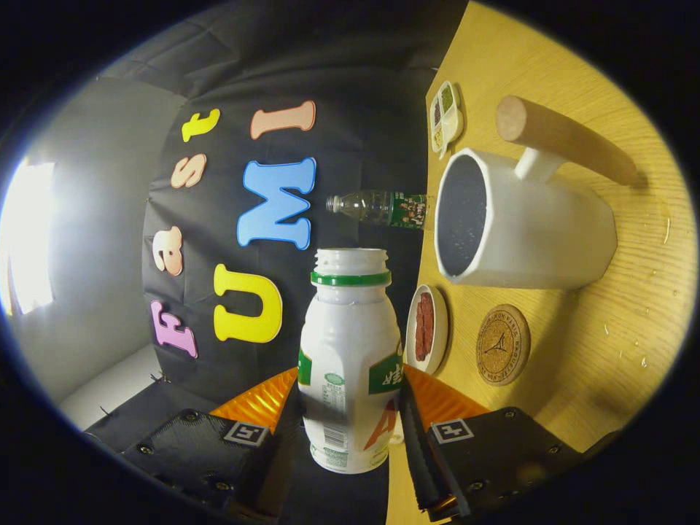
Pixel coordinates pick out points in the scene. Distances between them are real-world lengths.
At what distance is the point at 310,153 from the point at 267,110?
32.3 cm

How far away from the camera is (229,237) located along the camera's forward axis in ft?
2.529

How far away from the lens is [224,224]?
769 millimetres

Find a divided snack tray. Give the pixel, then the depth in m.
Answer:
(445,117), 0.357 m

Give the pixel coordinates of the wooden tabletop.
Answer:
(609, 329)

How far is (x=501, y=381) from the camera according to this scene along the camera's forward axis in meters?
0.160

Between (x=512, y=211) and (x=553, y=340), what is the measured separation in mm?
126

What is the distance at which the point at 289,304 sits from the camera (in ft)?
2.521

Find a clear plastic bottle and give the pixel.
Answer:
(379, 208)

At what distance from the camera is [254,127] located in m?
0.725

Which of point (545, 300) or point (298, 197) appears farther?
point (298, 197)

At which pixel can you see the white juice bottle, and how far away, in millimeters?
[348,364], 92 millimeters

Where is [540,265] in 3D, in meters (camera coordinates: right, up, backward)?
(0.087, 0.000, -0.084)

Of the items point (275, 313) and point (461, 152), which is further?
point (275, 313)

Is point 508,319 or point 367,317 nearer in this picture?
point 367,317

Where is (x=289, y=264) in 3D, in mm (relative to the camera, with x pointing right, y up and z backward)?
(-195, -6, -759)

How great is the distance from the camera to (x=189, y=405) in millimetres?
832

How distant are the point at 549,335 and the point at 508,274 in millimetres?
100

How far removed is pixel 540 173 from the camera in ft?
0.227

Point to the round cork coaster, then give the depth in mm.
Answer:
(502, 344), 178 mm

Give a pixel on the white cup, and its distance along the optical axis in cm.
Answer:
[521,222], 7.8 cm

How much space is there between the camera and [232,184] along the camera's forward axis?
0.755 metres

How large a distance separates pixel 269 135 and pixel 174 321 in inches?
38.06
